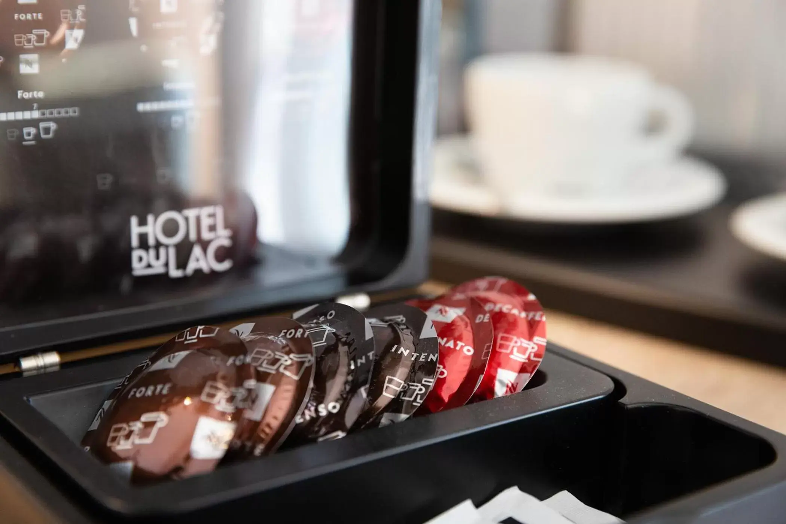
Question: Longest side of the white coffee cup — how long, in metres? No need to be exact.
Answer: 0.11 m

Question: The white saucer at (577,209), length end to end, in metres? No need to be exact.
Answer: 0.14 m

Question: Measure longest side of the coffee capsule at (178,409). (Unit: metres) No need to be exact.
Answer: 0.05 m

Question: At what distance from the camera does the coffee capsule at (178,409) appear, in metres? No need to be exact.
Answer: 0.40 m

Question: How far does the camera sit from the white saucer at (577,209), in metres? No need to be exact.
Answer: 0.61 m

